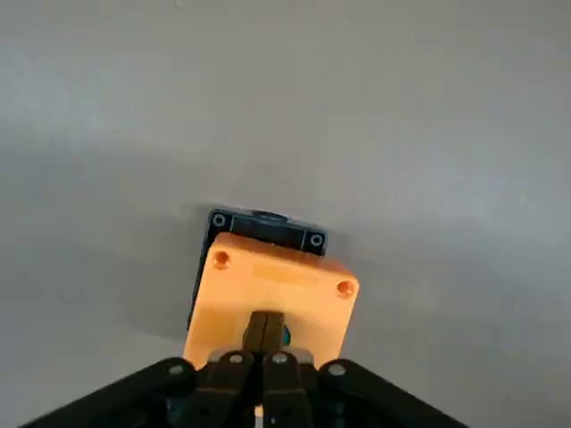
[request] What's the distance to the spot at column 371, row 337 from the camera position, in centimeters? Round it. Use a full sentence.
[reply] The distance from the camera to the spot at column 371, row 337 is 24 centimeters.
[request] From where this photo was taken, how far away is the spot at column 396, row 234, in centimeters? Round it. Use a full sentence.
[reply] Along the camera's viewing axis, the spot at column 396, row 234 is 23 centimeters out.
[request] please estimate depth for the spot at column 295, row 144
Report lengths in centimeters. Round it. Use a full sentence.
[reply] From where the picture was taken, the spot at column 295, row 144 is about 22 centimeters away.
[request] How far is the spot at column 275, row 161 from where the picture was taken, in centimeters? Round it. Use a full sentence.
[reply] The spot at column 275, row 161 appears at a camera distance of 22 centimeters.
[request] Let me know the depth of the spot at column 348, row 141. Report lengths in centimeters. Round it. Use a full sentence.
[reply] The depth of the spot at column 348, row 141 is 22 centimeters.
